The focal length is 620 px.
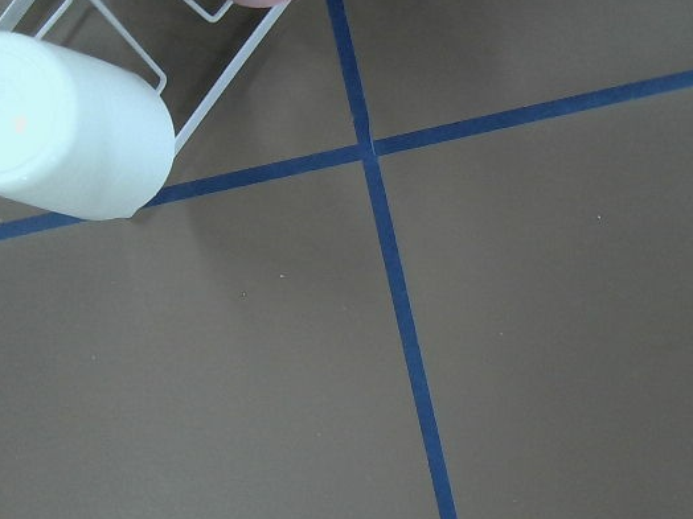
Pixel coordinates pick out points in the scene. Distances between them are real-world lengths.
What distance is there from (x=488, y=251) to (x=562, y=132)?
0.08 m

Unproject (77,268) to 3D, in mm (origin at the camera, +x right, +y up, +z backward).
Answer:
(-164, -6, -377)

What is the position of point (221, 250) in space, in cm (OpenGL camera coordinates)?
(-7.5, 0.6, -37.3)

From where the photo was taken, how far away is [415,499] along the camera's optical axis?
0.37 meters

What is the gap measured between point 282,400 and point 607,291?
0.20 m

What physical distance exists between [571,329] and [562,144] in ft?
0.36

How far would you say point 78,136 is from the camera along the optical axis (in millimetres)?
219

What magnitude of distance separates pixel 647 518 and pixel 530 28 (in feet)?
0.99

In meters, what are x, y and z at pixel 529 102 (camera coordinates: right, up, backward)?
(0.108, 0.093, -0.361)

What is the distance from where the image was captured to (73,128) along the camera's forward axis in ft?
0.71

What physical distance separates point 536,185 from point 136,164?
22.5cm

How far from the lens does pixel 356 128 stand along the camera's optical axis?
366 millimetres

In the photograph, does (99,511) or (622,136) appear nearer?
(622,136)

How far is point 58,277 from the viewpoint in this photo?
14.88 inches

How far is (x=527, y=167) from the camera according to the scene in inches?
14.26

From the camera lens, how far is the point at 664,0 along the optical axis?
35.5 centimetres

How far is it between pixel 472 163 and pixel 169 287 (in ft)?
0.65

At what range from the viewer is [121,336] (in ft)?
1.24

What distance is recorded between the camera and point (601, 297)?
0.36 metres
